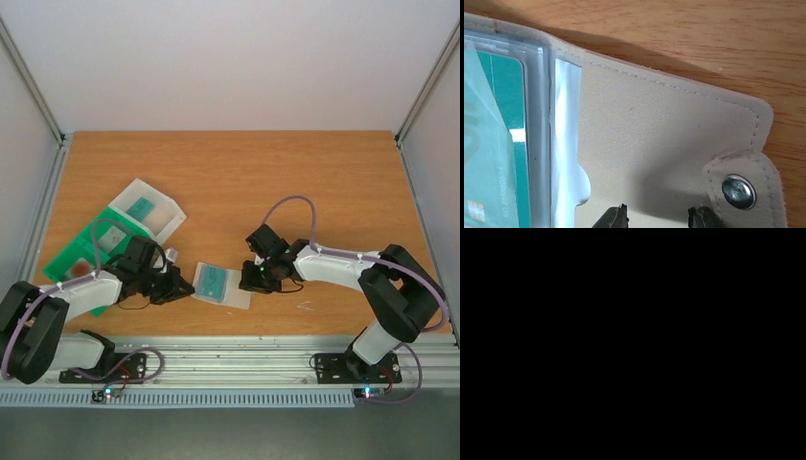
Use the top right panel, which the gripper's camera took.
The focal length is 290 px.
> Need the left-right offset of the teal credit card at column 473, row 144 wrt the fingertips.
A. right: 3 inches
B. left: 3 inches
B
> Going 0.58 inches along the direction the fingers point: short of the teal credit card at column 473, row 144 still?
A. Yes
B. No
A
